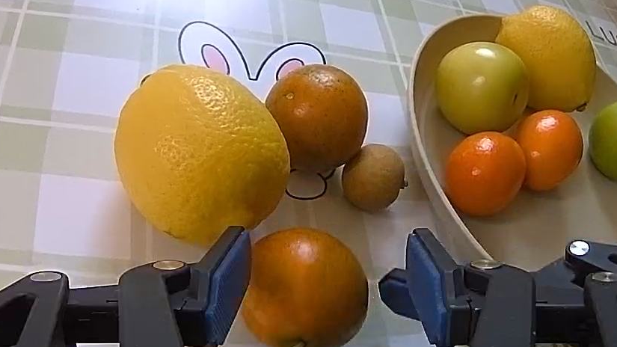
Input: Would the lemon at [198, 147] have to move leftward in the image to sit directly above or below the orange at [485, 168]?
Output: no
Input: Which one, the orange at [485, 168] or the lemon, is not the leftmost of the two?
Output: the orange
